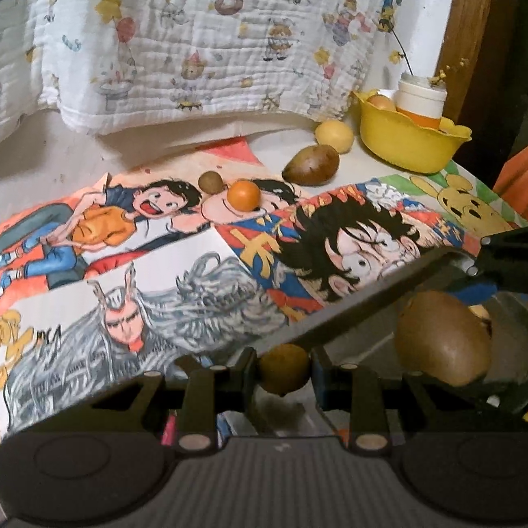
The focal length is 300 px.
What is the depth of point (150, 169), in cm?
33.4
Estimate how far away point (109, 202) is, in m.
0.293
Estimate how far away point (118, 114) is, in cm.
21.4
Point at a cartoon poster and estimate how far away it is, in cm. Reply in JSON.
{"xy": [159, 264], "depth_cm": 24.0}
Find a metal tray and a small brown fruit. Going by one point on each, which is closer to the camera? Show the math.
Metal tray: at (523, 345), depth ~ 22.8 cm
Small brown fruit: at (284, 368), depth ~ 14.4 cm
Compare the depths: 14.4 < 22.8
Answer: small brown fruit
